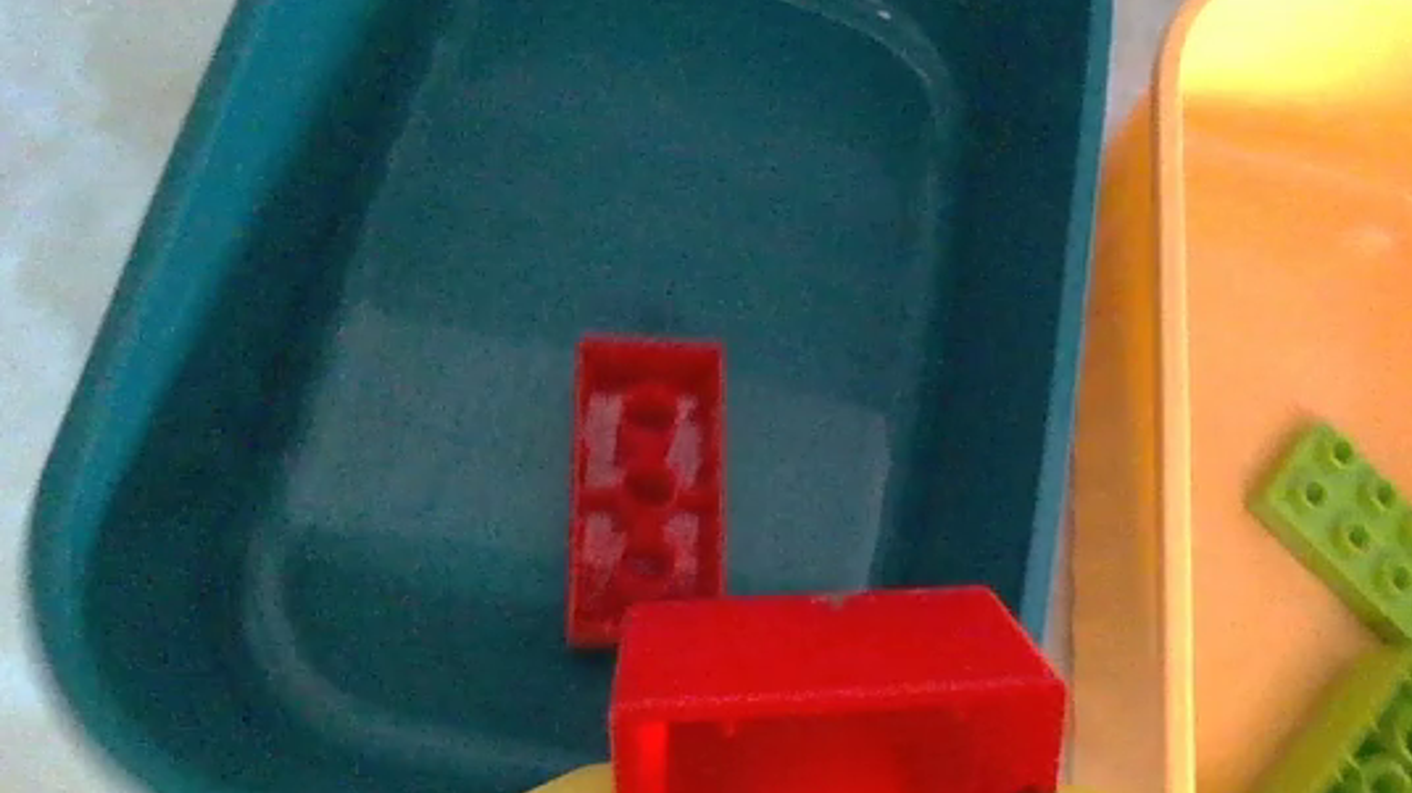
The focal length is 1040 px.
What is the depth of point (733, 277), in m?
0.26
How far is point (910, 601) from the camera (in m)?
0.09
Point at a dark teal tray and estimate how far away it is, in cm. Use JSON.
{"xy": [741, 80], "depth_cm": 27.4}
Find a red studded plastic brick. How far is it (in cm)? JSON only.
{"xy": [839, 762], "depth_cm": 7.2}
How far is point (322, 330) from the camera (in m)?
0.23
